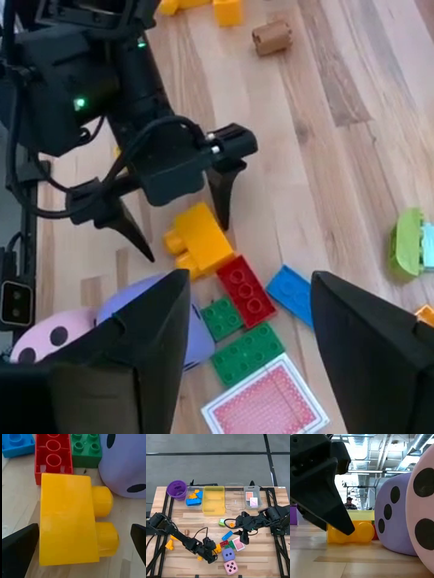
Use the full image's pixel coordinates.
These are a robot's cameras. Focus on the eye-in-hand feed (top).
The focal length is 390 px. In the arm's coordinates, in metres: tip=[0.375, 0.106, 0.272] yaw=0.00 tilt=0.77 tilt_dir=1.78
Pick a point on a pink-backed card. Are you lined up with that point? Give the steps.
Pink-backed card: pixel (265, 408)
Spot straight below the gripper: (287, 349)
Error right in the picture ≈ -0.021 m
Error up in the picture ≈ -0.049 m
Picture right, in the arm's axes = (cos(yaw), sin(yaw)) = (cos(0.00), sin(0.00)) = (1.000, 0.000)
Picture up, in the arm's axes = (-sin(yaw), cos(yaw)) = (0.000, 1.000)
Move = error right × picture right + error up × picture up = -0.021 × (1.000, 0.000) + (-0.049) × (0.000, 1.000) = (-0.021, -0.049) m
Target = tip + move = (0.375, 0.106) + (-0.021, -0.049) = (0.354, 0.057) m
Distance to move = √((-0.021)² + (-0.049)²) = 0.053 m
Lined up (within 0.02 m)? 0.053 ≥ 0.02, so no
